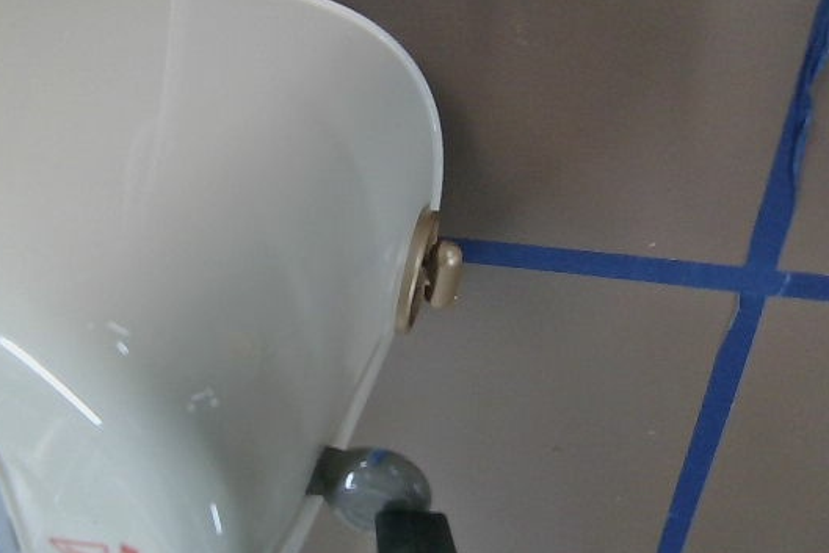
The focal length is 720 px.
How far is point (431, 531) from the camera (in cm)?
14.6
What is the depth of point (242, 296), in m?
0.135
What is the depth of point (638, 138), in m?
0.223
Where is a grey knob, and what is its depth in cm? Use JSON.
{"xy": [364, 486], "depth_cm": 16.0}
